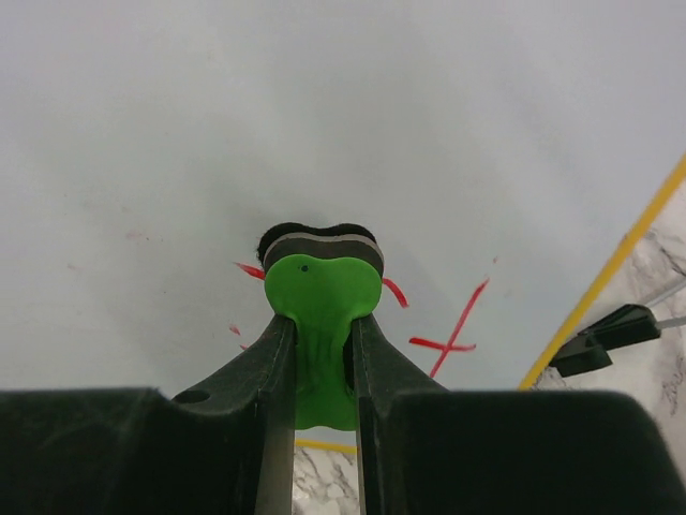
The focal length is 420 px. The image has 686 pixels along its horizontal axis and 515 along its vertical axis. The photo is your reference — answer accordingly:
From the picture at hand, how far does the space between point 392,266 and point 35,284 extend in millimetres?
235

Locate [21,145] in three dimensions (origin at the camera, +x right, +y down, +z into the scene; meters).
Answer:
(-0.218, -0.077, 0.280)

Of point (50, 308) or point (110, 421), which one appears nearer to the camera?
point (110, 421)

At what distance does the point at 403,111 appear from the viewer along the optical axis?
0.973ft

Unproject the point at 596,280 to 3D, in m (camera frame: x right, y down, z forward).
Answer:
(0.176, 0.015, 0.292)

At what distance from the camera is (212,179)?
0.28 metres

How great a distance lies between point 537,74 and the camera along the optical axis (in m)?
0.30

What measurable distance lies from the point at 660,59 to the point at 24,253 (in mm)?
471

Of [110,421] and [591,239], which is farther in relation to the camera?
[591,239]

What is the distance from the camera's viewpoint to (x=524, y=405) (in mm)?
34

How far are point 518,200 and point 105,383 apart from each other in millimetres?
302

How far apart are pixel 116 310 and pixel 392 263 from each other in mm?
185

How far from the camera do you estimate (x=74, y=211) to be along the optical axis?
0.910 ft

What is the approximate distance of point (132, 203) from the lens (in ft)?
0.92

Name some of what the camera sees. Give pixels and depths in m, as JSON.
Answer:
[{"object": "eraser", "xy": [322, 284], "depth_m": 0.121}]

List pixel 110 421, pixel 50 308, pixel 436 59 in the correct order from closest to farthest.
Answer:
1. pixel 110 421
2. pixel 50 308
3. pixel 436 59

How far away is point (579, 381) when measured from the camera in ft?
0.94

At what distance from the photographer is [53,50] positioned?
287 millimetres
